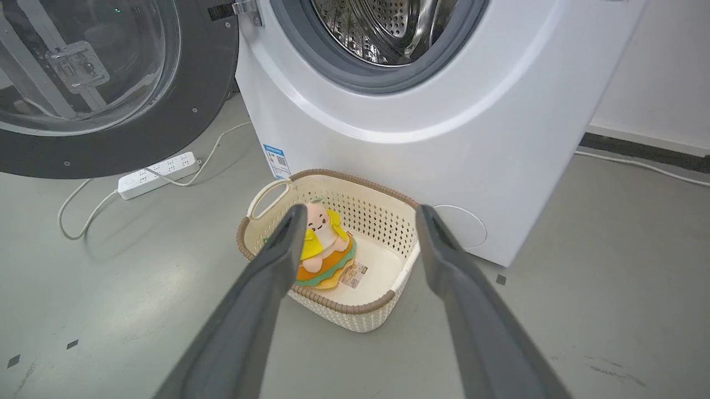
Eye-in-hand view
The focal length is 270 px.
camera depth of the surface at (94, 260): 665 millimeters.
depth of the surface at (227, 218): 720 millimeters.
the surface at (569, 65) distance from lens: 268 millimeters.
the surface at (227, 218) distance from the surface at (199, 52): 417 millimeters.
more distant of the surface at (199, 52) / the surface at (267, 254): The surface at (199, 52).
